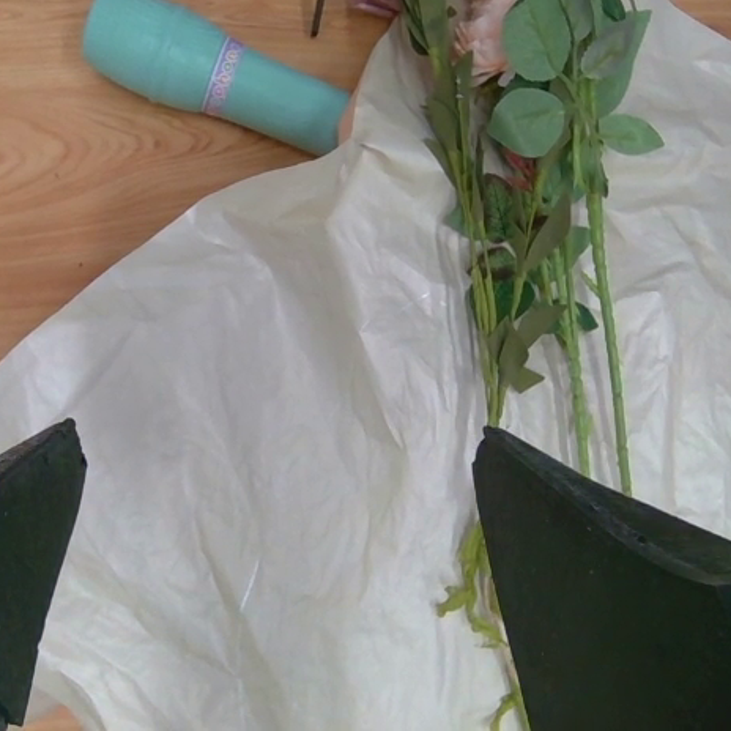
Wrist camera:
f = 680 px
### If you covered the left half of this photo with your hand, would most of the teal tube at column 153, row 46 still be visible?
no

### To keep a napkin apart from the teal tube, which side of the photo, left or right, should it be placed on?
right

